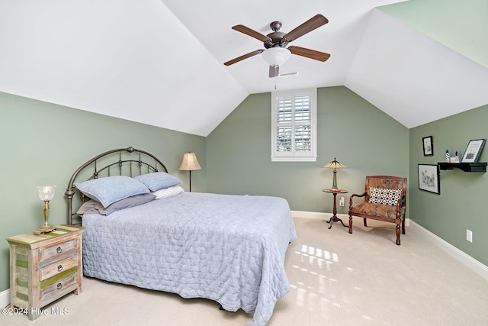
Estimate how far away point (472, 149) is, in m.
2.562
